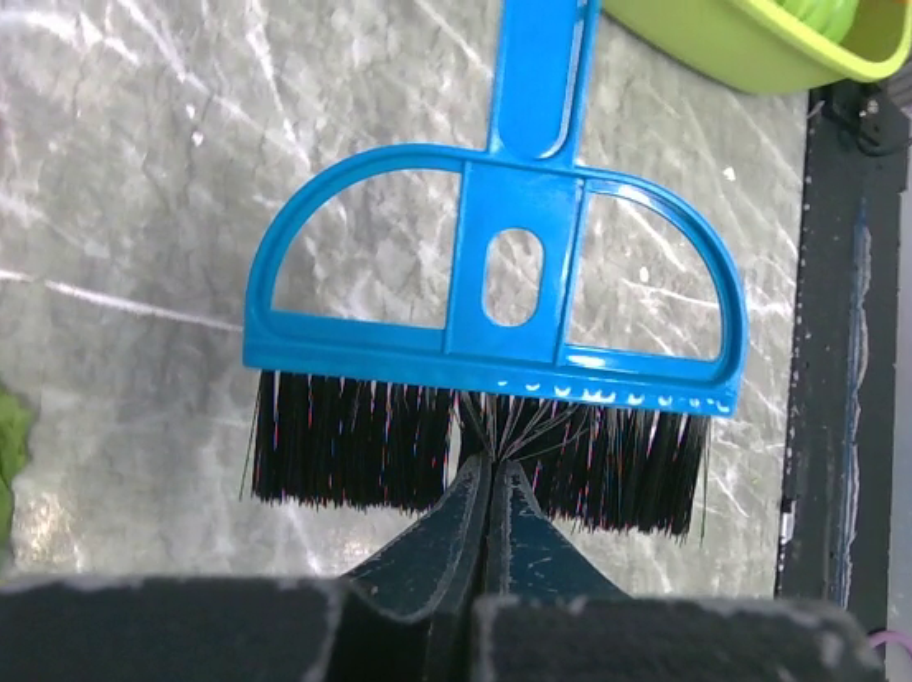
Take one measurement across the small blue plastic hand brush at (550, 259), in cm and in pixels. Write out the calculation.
Physical size ≈ 10.0 cm
Edges: (265, 236), (736, 275)
Size in the image = √((736 - 265)² + (275 - 236)²) = 473 px
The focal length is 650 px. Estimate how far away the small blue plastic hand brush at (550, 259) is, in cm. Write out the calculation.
Depth = focal length × physical size / size in the image = 650 × 10.0 / 473 = 13.7 cm
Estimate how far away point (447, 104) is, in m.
0.303
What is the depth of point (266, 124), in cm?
25.9
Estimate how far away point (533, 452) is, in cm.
14.6
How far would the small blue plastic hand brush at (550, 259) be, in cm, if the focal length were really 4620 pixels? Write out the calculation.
Depth = focal length × physical size / size in the image = 4620 × 10.0 / 473 = 97.7 cm
